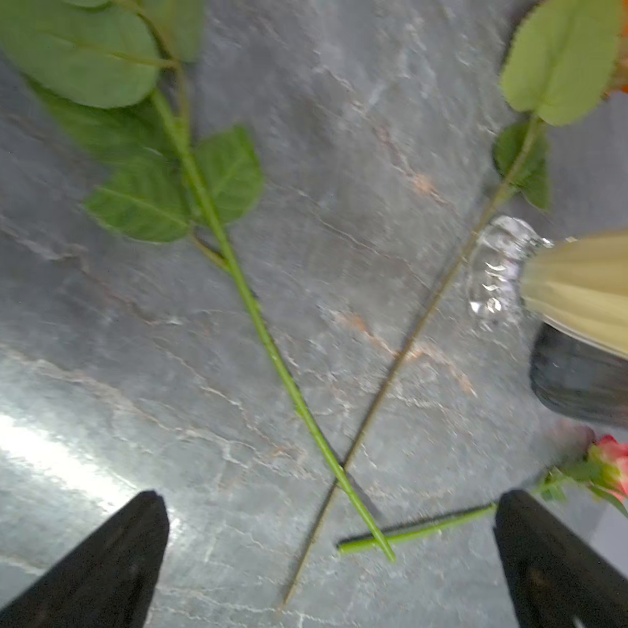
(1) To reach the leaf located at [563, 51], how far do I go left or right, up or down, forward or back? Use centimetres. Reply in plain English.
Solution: In the tool frame, the leaf located at [563, 51] is offset from the fingertips by 16.7 cm to the right, 12.8 cm up and 23.4 cm forward.
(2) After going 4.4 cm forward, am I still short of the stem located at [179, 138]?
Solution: yes
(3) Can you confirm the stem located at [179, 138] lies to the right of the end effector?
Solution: no
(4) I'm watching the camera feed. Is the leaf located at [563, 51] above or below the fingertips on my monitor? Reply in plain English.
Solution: In the 2D image, the leaf located at [563, 51] is above the fingertips.
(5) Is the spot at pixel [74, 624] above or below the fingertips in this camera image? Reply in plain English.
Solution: The spot at pixel [74, 624] appears below the fingertips in the camera image.
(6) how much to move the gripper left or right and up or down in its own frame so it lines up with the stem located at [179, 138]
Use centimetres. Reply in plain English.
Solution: The in-plane displacement from the gripper axis to the stem located at [179, 138] amounts to 6.0 cm to the left and 8.1 cm up.
